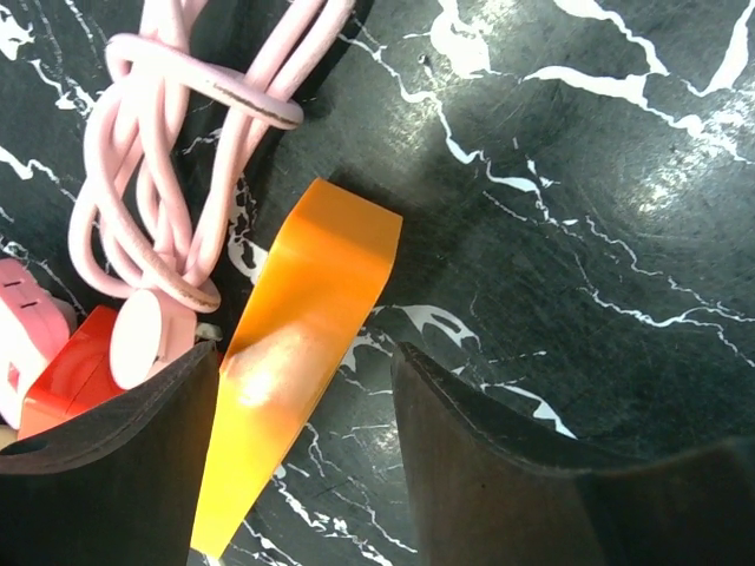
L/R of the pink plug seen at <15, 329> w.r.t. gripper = left
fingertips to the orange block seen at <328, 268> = 3.0 cm
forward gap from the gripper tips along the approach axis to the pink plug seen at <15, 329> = 3.7 cm
